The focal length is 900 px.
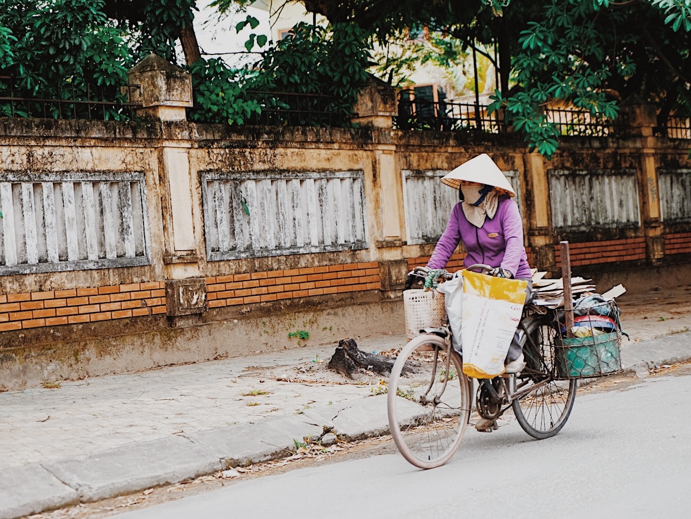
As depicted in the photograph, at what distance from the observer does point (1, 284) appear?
8.83 metres

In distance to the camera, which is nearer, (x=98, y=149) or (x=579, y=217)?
(x=98, y=149)

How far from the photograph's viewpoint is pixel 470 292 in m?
5.62

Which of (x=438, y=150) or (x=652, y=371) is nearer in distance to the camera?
(x=652, y=371)

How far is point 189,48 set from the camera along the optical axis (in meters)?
12.5

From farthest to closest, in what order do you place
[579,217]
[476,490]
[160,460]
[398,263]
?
[579,217] → [398,263] → [160,460] → [476,490]

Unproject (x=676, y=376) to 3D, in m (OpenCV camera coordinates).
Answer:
(3.24, 1.14, 8.72)

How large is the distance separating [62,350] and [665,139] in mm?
11659

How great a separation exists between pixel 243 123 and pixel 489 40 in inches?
207

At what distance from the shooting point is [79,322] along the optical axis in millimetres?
9286

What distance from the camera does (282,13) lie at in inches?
1235

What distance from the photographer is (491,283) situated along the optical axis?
568 centimetres

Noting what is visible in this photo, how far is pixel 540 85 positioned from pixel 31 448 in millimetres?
8107

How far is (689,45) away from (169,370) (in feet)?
31.2

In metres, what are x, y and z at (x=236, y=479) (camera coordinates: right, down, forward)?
(-0.72, 1.46, 5.95)

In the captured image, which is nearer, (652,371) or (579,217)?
(652,371)

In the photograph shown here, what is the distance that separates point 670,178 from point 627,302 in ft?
11.3

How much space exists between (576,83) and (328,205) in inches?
141

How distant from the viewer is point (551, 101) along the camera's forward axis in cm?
1261

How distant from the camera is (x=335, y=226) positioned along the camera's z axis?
11.5 m

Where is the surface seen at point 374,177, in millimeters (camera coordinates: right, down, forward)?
(385, -1090, 11893)

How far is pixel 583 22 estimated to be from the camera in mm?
11330

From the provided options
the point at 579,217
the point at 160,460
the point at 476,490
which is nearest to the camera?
the point at 476,490
